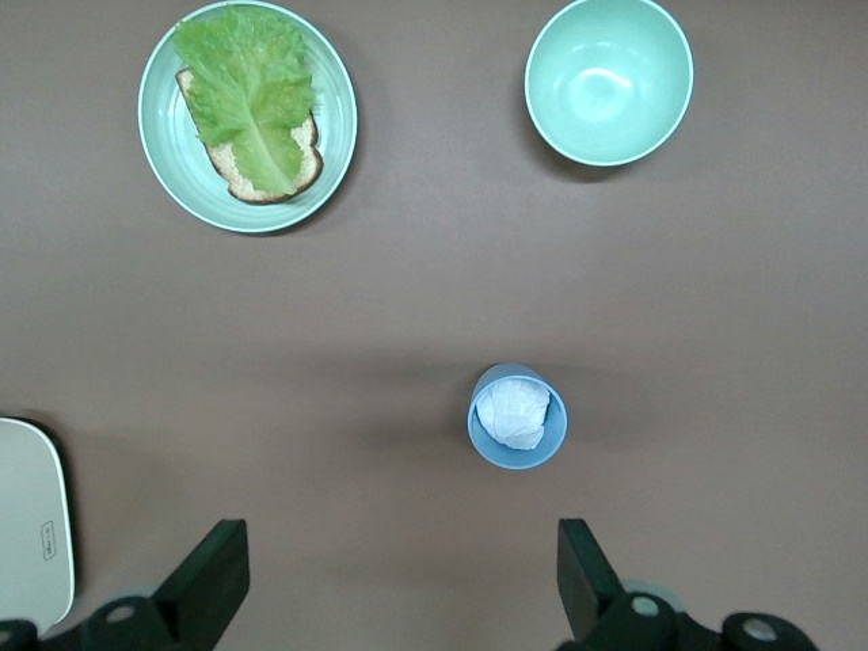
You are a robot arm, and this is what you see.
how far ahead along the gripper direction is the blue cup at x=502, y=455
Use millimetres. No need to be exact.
288

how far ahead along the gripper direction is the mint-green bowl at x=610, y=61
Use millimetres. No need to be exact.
320

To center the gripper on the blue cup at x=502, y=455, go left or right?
right

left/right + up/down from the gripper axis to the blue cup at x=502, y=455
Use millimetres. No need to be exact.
right by 66 / down by 71

